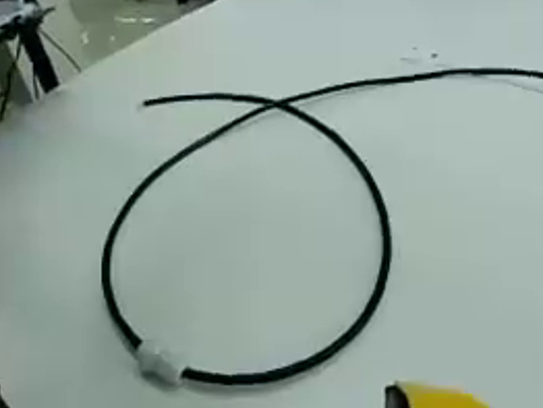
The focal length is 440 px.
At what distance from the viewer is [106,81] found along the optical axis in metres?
0.540

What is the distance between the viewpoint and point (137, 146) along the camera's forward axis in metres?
0.418

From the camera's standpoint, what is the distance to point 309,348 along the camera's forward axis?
0.245 meters

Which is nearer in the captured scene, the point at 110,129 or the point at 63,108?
the point at 110,129

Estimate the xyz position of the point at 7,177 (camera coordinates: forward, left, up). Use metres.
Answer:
(0.412, 0.286, 0.029)

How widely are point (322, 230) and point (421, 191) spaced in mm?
87

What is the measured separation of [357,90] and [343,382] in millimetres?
308

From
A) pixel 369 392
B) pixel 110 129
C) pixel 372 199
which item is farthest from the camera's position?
pixel 110 129

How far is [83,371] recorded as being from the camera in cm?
24.3

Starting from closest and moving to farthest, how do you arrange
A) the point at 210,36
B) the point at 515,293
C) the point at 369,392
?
the point at 369,392, the point at 515,293, the point at 210,36

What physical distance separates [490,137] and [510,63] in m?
0.172

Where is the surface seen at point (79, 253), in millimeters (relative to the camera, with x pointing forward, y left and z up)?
(319, 150, -40)

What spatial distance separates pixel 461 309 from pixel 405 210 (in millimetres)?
91

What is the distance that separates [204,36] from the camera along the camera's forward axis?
0.607 m

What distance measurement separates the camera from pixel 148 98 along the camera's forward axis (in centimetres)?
48.7

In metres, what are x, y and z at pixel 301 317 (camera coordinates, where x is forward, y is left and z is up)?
(0.260, -0.020, -0.069)

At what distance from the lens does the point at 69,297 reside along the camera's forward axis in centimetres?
28.9

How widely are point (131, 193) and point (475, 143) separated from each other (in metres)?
0.309

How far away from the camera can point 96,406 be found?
0.226 meters

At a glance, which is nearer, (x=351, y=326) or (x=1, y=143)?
(x=351, y=326)

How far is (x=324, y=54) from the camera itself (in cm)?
51.1

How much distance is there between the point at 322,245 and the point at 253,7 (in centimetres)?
52.0

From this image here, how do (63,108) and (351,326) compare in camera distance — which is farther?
(63,108)
